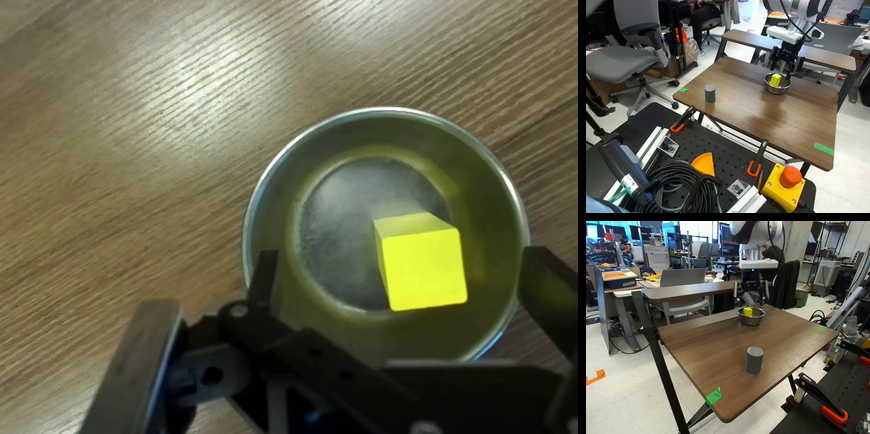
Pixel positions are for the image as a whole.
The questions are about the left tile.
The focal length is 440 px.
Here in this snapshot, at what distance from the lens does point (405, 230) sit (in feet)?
0.588

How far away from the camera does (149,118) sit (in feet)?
0.787

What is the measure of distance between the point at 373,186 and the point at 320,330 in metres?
0.079

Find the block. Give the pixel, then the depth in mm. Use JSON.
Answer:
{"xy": [427, 271], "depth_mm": 169}

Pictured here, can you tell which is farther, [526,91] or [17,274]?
[17,274]

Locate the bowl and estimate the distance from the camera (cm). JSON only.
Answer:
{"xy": [352, 199], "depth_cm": 22.8}

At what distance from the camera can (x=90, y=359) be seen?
0.260 meters

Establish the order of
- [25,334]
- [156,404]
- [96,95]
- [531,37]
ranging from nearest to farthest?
1. [156,404]
2. [531,37]
3. [96,95]
4. [25,334]

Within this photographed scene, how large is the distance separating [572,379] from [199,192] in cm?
19.5

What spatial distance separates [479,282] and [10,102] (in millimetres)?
262

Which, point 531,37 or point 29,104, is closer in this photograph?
point 531,37

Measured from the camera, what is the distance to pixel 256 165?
23.5cm

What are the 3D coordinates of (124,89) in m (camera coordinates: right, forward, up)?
(-0.086, 0.240, 0.067)

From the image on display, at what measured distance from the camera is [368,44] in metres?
0.220

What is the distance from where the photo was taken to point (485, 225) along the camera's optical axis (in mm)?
203

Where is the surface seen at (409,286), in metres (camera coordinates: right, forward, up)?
(0.048, 0.171, -0.027)

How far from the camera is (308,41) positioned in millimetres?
224

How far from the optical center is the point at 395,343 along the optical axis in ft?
0.723

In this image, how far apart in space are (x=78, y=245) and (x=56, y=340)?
0.187 feet
